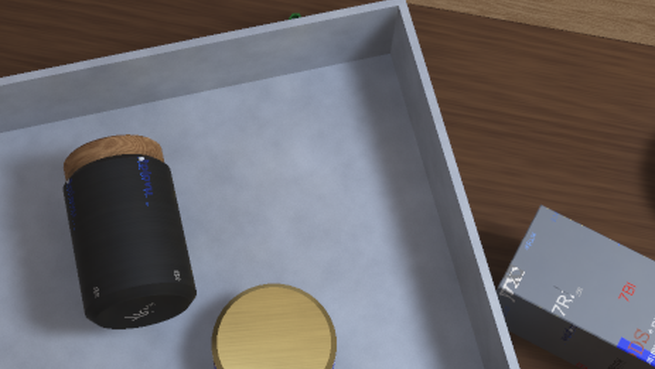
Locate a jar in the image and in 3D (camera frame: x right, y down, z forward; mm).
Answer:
(126, 233), at (-133, 33, 838)

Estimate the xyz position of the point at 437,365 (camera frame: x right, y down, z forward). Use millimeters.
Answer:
(76, 126, 891)

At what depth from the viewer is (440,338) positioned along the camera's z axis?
2.949 ft

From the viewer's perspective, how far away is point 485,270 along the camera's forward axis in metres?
0.843

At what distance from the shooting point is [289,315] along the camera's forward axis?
0.864 m

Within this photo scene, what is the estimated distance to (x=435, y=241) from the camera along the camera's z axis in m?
0.927

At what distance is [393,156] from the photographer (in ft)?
3.122

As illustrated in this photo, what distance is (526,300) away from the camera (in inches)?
33.09

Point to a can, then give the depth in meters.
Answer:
(273, 348), 0.855 meters

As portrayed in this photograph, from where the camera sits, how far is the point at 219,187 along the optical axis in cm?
93.6

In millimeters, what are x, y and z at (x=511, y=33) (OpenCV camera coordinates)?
(143, -118, 999)

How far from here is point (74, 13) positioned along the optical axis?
0.992m
